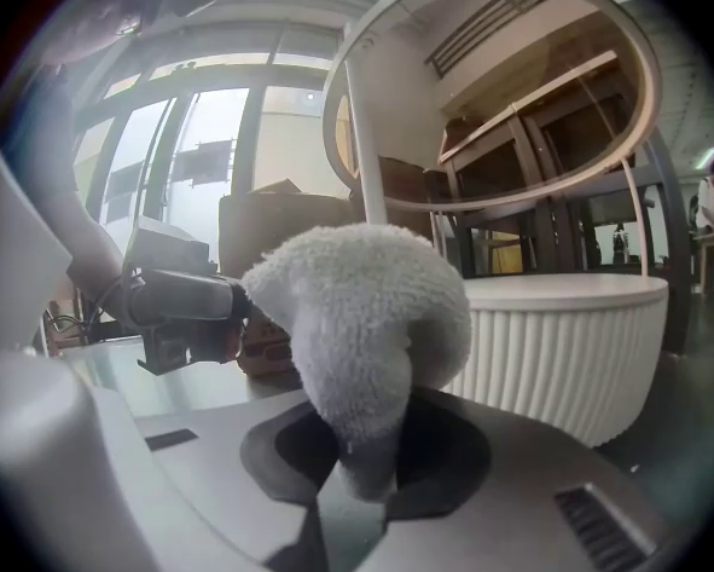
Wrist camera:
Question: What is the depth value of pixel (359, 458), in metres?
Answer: 0.064 metres

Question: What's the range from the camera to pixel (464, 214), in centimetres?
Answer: 67.1 centimetres

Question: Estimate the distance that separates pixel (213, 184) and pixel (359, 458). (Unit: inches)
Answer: 73.4 inches

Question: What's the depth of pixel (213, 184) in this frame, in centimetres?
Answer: 118.1 centimetres

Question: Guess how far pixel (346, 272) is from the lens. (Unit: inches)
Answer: 2.6 inches

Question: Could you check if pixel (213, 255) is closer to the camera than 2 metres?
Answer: yes

